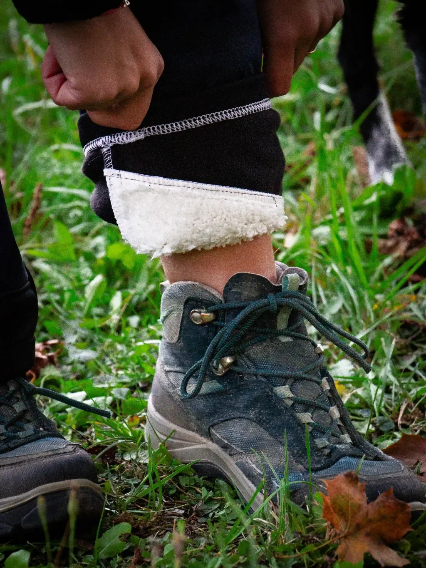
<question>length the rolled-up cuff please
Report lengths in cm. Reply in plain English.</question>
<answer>About 13.5 centimetres, I think.</answer>
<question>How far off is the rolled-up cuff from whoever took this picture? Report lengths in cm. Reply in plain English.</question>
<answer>Estimated at 68.3 centimetres.</answer>
